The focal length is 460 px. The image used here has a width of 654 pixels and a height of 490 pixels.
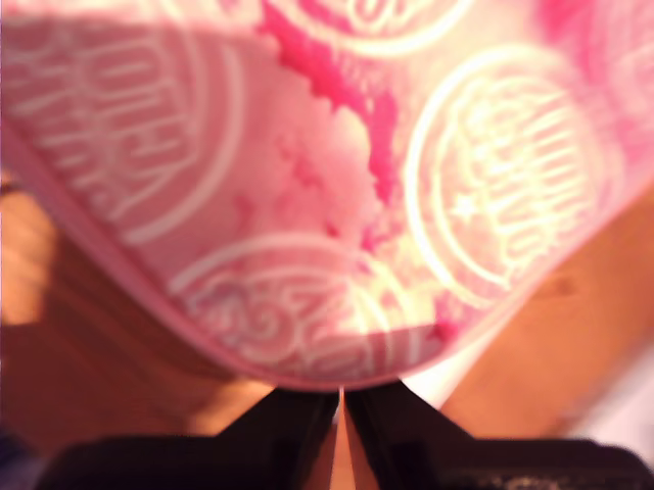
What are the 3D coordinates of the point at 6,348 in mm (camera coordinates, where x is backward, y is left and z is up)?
(-172, 121, -38)

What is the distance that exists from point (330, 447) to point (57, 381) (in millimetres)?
126

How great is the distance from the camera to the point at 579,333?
245mm

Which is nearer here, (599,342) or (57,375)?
(57,375)

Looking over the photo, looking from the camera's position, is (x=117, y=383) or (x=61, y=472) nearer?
(x=61, y=472)

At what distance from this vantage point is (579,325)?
24.4cm

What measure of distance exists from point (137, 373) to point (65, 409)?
0.096 ft

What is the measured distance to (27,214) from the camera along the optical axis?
16.8 centimetres

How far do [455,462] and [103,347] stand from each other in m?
0.165

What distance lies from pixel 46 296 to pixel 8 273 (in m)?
0.015

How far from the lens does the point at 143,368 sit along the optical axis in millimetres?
187

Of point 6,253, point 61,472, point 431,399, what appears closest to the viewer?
point 61,472

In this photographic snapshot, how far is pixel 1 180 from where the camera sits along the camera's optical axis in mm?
163

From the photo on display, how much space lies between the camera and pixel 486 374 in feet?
0.764

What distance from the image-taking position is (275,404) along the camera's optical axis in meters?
0.089

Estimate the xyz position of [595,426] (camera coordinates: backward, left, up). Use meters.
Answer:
(-0.256, -0.144, -0.099)

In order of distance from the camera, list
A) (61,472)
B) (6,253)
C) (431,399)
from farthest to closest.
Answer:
(431,399)
(6,253)
(61,472)

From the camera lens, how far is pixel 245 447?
2.28 inches

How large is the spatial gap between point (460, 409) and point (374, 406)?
16.1 cm

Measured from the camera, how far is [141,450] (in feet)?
0.182

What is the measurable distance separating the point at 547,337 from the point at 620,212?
2.97 inches

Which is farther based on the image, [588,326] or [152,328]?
[588,326]

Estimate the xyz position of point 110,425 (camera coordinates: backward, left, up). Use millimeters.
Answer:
(-186, 89, -71)
